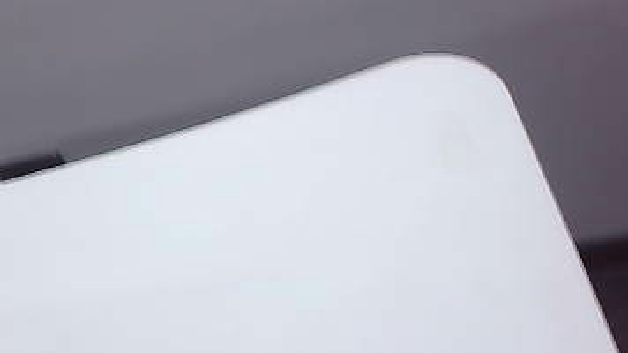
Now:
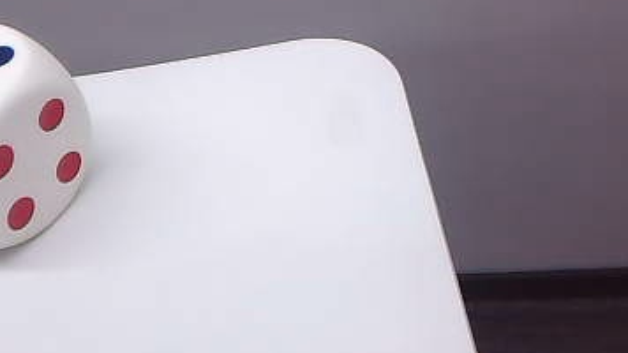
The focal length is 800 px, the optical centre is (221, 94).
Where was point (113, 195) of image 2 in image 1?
[238, 254]
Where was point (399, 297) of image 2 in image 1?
[540, 333]
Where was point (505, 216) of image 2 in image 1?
out of view
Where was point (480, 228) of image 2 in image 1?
[617, 196]
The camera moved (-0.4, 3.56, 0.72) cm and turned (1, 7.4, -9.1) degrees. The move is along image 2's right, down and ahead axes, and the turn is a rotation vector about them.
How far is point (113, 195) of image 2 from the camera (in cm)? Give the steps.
Match in image 1: (238, 254)
Lens distortion: small
With the camera's turn undone = (238, 254) rotated by (-1, -7.4, 9.1) degrees = (108, 262)
Shift in y = 262 - 195 = 67 px
Pixels from centre = 262 - 94 = 168 px
Depth = (focal length · move down - pixels from centre · move ahead) / shift = (800 · 3.56 - 168 · 0.72) / 67 = (2848 - 120.96) / 67 = 2727.04 / 67 = 40.7 cm
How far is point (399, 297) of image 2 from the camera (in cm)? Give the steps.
Match in image 1: (540, 333)
Lens distortion: small
With the camera's turn undone = (540, 333) rotated by (-1, -7.4, 9.1) degrees = (387, 377)
Shift in y = 377 - 297 = 80 px
Pixels from centre = 377 - 94 = 283 px
Depth = (focal length · move down - pixels from centre · move ahead) / shift = (800 · 3.56 - 283 · 0.72) / 80 = (2848 - 203.76) / 80 = 2644.24 / 80 = 33.1 cm
